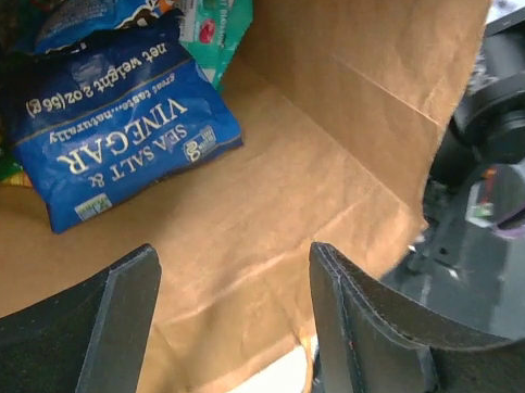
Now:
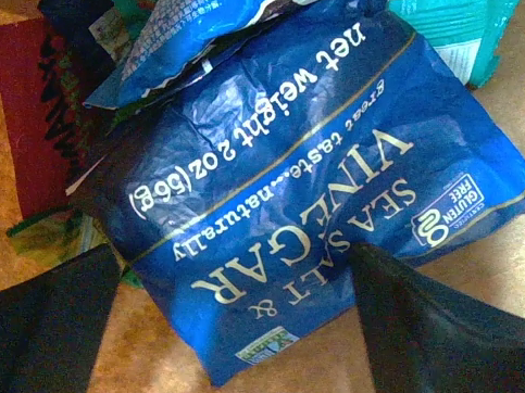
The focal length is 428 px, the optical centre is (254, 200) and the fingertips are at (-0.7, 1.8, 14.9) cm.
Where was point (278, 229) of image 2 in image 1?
[112, 133]
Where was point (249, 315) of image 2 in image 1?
[88, 183]
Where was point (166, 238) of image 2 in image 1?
[46, 129]
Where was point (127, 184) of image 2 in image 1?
[26, 96]
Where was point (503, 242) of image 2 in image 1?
[221, 162]
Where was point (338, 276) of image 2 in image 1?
[143, 170]
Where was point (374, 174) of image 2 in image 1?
[167, 120]
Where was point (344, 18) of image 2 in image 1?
[157, 39]
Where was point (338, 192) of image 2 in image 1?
[149, 125]
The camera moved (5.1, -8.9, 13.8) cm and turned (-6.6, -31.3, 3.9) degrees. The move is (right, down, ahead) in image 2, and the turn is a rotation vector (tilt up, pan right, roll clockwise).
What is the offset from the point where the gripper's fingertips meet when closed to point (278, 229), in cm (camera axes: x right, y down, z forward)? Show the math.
Match in image 1: (112, 133)
Lens distortion: small
Corrected for the turn = (112, 133) rotated by (6.6, 31.3, -3.9) degrees = (346, 85)
Parallax in y = 85 − 229 = -144 px
Pixels from centre = 85 − 200 = -115 px
Depth = (focal length × move down − pixels from centre × move ahead) ÷ parallax = (428 × (-8.9) − (-115) × 13.8) ÷ (-144) = (-3809.2 − (-1587)) ÷ (-144) = -2222.2 ÷ (-144) = 15.4 cm
Right of the camera = (x − centre x) × depth ÷ focal length = (278 − 254) × 15.4 ÷ 428 = 0.9 cm
Down from the camera = (y − centre y) × depth ÷ focal length = (229 − 200) × 15.4 ÷ 428 = 1.0 cm
From the fingertips = (right, down, depth) − fingertips = (0.9, 1.0, 15.4) − (-0.7, 1.8, 14.9) = (1.6, -0.8, 0.5) cm
Would closing now pinch that exact spot? maybe
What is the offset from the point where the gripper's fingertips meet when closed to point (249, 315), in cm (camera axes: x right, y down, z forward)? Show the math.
Match in image 1: (88, 183)
Lens distortion: small
Corrected for the turn = (88, 183) rotated by (6.6, 31.3, -3.9) degrees = (327, 137)
Parallax in y = 137 − 315 = -178 px
Pixels from centre = 137 − 200 = -63 px
Depth = (focal length × move down − pixels from centre × move ahead) ÷ parallax = (428 × (-8.9) − (-63) × 13.8) ÷ (-178) = (-3809.2 − (-869.4)) ÷ (-178) = -2939.8 ÷ (-178) = 16.5 cm
Right of the camera = (x − centre x) × depth ÷ focal length = (249 − 254) × 16.5 ÷ 428 = -0.2 cm
Down from the camera = (y − centre y) × depth ÷ focal length = (315 − 200) × 16.5 ÷ 428 = 4.4 cm
From the fingertips = (right, down, depth) − fingertips = (-0.2, 4.4, 16.5) − (-0.7, 1.8, 14.9) = (0.5, 2.6, 1.6) cm
Would closing now pinch that exact spot? no
